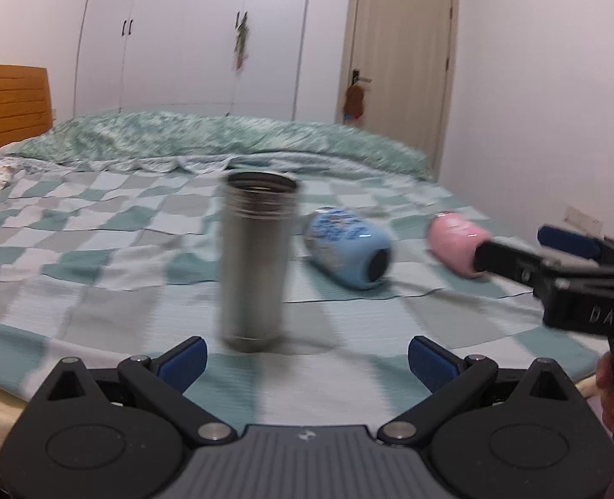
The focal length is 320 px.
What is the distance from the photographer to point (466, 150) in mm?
2077

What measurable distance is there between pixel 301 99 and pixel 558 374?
7.343 ft

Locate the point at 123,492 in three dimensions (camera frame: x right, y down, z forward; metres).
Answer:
(-0.032, 0.041, 0.035)

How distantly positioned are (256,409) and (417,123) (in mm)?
2448

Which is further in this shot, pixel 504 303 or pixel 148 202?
pixel 148 202

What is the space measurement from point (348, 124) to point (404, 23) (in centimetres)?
96.9

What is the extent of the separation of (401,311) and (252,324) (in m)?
0.18

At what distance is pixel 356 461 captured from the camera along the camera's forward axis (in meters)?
0.05

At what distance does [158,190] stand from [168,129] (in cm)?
48.6

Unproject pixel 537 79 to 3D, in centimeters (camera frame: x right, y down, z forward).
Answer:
(135.4, -102.1, 129.9)

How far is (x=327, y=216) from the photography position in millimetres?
411

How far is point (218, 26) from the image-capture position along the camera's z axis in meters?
1.71

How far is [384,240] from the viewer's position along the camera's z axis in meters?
0.37

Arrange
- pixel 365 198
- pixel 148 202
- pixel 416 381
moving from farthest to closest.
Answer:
pixel 365 198 → pixel 148 202 → pixel 416 381

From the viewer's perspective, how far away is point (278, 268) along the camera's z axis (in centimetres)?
24.6

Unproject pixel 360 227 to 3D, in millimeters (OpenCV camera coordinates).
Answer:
(64, -26, 375)

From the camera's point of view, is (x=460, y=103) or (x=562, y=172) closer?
(x=562, y=172)

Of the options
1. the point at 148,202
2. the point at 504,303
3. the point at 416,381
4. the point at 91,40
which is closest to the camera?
the point at 416,381

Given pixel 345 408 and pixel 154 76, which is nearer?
pixel 345 408

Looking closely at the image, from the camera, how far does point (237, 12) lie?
168.7 centimetres

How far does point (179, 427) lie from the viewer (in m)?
0.06

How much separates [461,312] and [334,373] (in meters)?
0.20

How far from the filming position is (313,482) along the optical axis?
0.04 meters
